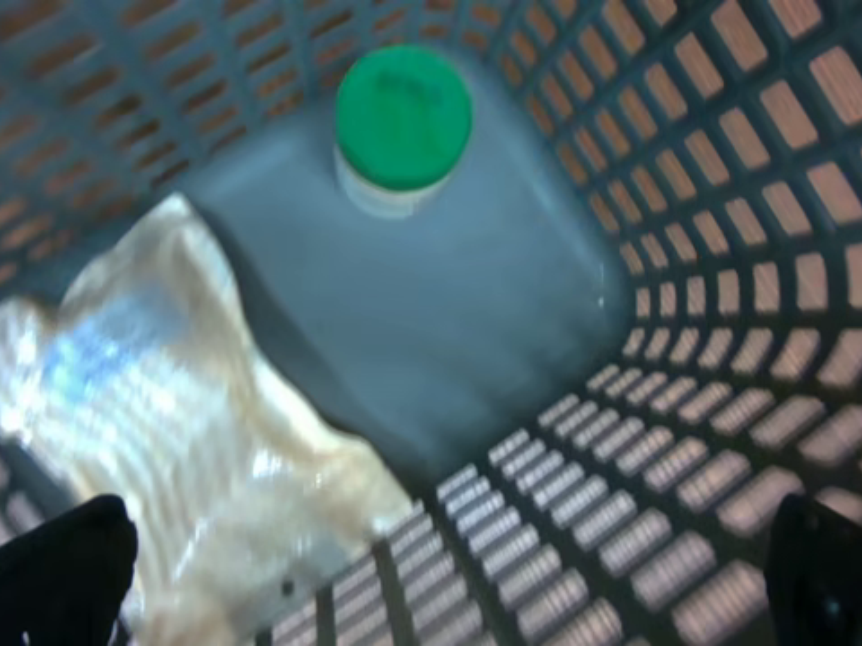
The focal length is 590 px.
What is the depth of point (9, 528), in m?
0.288
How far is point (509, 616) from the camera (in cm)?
20.6
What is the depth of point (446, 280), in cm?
36.2
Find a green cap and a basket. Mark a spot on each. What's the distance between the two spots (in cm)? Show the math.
Green cap: at (404, 99), depth ≈ 27.6 cm
Basket: at (663, 338), depth ≈ 32.4 cm
Offset across the image ≈ 18.3 cm
Depth offset = 32.4 - 27.6 = 4.8 cm
Straight-line distance = sqrt(offset across the image^2 + depth offset^2) = sqrt(18.3^2 + 4.8^2) = 18.9 cm
